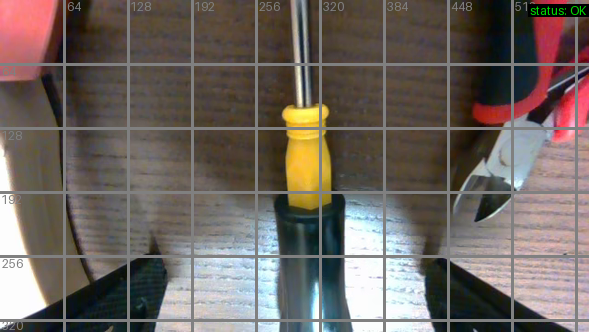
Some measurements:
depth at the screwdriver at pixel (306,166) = 3 in
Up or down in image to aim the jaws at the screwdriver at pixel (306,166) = Up
